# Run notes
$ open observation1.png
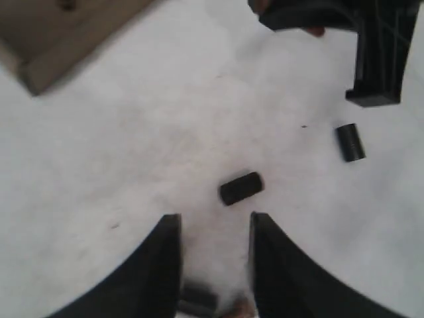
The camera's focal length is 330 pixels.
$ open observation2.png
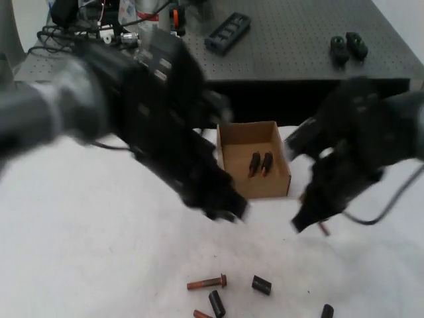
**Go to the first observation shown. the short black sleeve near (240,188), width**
It's about 1.8 centimeters across.

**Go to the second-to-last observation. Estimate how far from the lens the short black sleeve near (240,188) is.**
The camera is 27.0 centimeters from the short black sleeve near (240,188).

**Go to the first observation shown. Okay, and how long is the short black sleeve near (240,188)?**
Maybe 3.9 centimeters.

